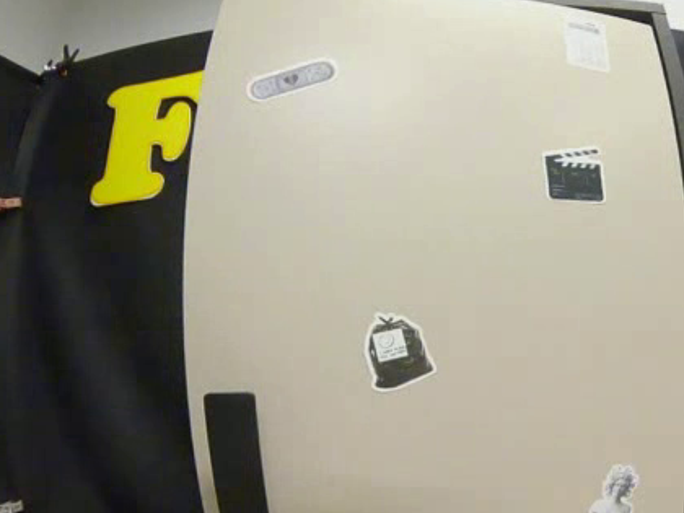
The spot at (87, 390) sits 847 mm from the camera.
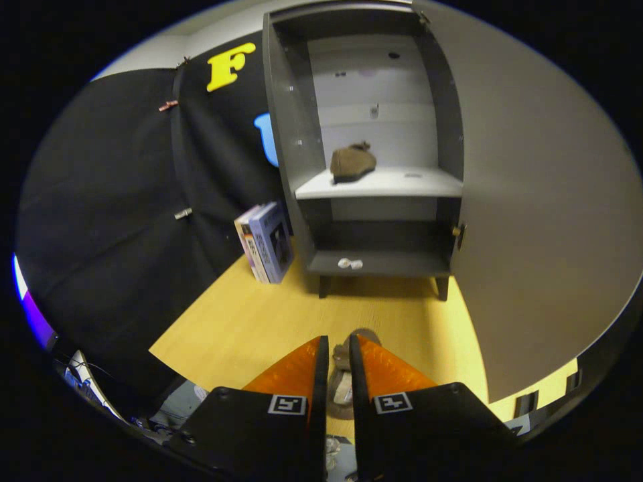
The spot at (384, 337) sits 420 mm from the camera.
